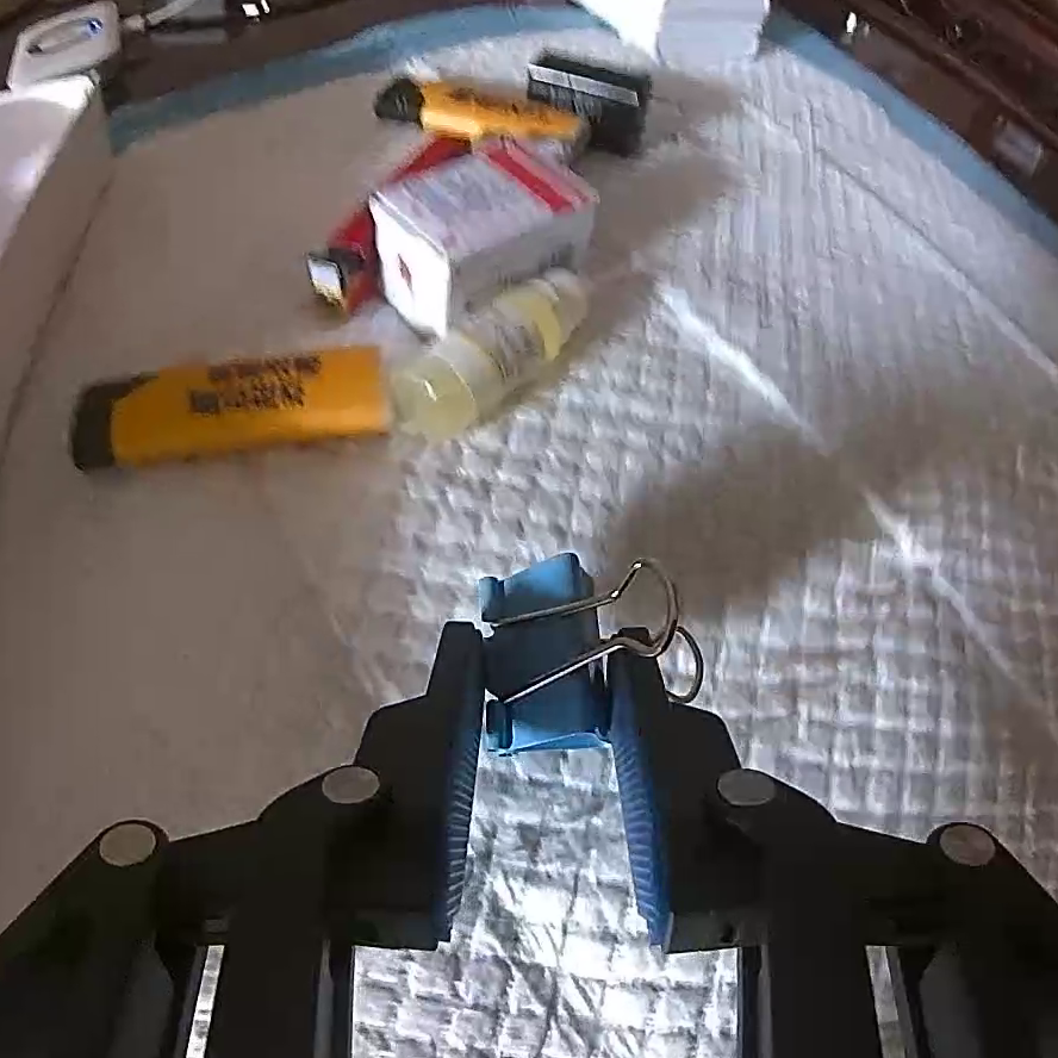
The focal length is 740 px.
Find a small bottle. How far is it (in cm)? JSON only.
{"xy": [506, 342], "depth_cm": 16.7}
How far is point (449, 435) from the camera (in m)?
0.168
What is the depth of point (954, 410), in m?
0.198
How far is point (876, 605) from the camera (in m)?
0.158
